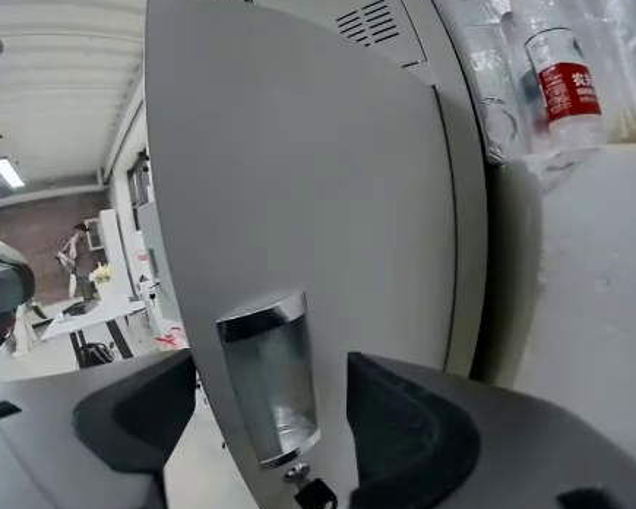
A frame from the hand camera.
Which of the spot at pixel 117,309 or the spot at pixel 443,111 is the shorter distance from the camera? the spot at pixel 443,111
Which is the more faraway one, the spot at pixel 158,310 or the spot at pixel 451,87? the spot at pixel 158,310
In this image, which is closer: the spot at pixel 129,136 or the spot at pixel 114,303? the spot at pixel 114,303
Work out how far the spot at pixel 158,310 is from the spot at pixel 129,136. about 2.28 meters
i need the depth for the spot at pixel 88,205 about 2.80 meters
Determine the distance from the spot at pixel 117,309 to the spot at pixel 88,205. about 3.43 meters
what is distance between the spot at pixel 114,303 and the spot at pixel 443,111 about 2.37 meters
